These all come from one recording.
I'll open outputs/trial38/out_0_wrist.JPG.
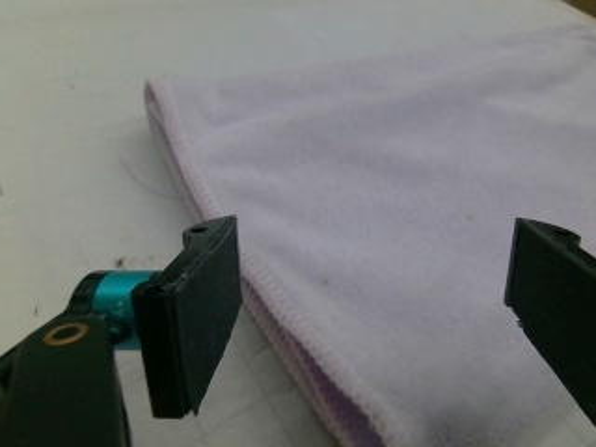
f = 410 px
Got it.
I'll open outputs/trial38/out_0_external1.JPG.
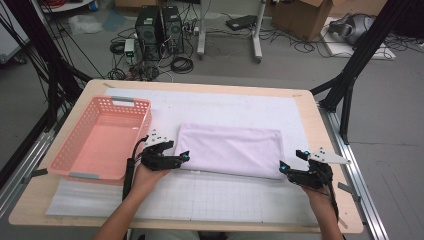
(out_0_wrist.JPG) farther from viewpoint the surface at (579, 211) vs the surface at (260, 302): The surface at (579, 211)
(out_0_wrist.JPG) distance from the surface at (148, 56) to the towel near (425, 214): 0.18 metres
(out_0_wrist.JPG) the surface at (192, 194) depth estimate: 0.16 metres
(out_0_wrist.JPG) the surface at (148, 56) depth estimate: 0.23 metres
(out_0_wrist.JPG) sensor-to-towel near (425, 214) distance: 0.18 metres
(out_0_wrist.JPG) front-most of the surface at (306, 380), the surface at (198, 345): The surface at (198, 345)
